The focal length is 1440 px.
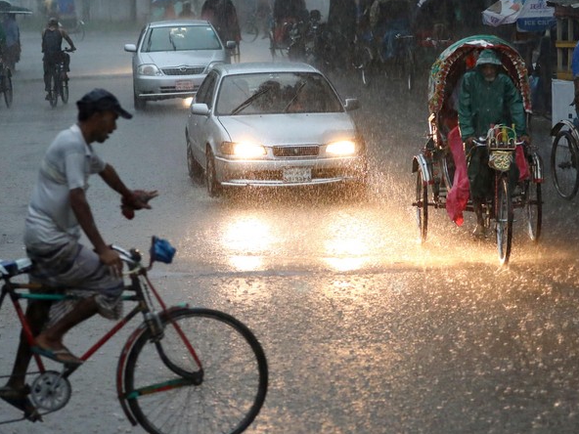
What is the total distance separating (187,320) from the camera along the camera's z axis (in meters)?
6.29

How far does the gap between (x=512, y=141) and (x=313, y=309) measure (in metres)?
2.88

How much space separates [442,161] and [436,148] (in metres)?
0.17

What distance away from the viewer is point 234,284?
10.5 metres

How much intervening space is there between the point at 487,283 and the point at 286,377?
3.01 metres

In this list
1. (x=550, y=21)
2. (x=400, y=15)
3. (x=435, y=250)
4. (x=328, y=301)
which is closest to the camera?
(x=328, y=301)

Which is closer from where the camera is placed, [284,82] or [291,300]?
[291,300]

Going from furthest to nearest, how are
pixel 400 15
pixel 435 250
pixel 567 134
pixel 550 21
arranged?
pixel 400 15 > pixel 550 21 > pixel 567 134 > pixel 435 250

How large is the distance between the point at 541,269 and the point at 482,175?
135 centimetres

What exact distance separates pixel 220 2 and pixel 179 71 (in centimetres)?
2113

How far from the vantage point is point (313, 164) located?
49.7 ft

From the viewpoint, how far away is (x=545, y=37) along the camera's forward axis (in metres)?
25.8

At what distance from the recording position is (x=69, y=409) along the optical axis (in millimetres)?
7147

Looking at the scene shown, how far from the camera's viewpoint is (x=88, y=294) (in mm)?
6278

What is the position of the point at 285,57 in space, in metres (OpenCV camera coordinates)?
(-0.16, -5.77, 51.80)

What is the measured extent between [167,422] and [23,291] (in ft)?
2.84

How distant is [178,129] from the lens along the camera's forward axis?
24509mm

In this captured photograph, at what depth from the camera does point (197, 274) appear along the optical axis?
1093 cm

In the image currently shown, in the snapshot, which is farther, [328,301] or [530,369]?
[328,301]

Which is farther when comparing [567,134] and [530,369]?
[567,134]

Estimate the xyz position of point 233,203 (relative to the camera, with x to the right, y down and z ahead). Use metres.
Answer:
(-0.60, -0.14, 15.24)

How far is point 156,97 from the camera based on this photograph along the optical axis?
93.1ft

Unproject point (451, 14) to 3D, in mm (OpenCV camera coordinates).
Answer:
(4667, -5851, 41307)
